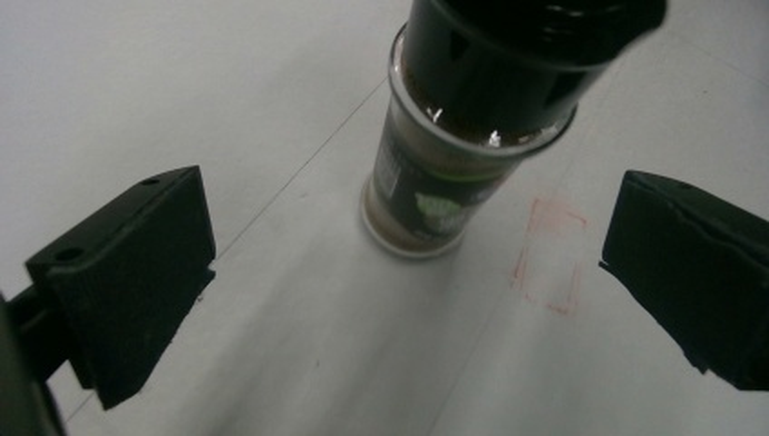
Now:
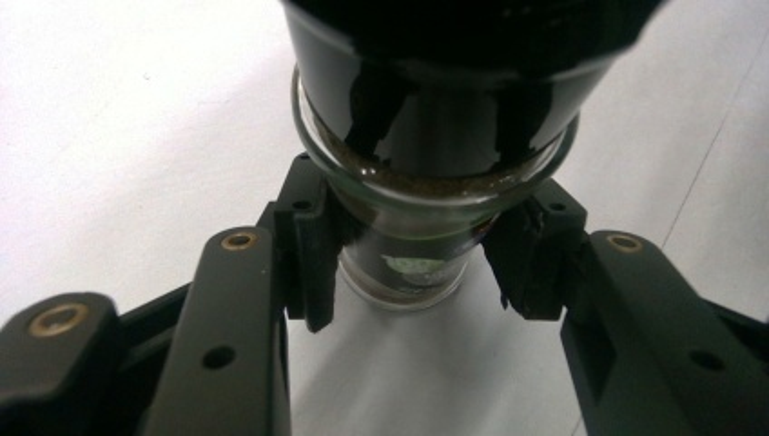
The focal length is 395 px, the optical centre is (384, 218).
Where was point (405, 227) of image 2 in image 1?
on the gripper
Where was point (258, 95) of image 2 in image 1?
out of view
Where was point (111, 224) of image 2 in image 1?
out of view
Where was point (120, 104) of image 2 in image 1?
out of view
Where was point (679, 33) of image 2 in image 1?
out of view
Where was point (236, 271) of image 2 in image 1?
on the gripper
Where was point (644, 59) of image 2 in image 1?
out of view
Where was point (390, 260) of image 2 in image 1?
on the gripper
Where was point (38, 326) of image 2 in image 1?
on the gripper
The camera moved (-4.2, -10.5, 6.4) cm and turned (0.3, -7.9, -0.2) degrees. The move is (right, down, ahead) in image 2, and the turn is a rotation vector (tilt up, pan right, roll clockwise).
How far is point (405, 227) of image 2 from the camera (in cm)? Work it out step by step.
In image 1: it moves with the camera, so can't triangulate
Depth by eye ~ 6.0 cm
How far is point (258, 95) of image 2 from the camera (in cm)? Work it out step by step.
In image 1: out of view, so can't triangulate
Depth by eye ~ 15.4 cm
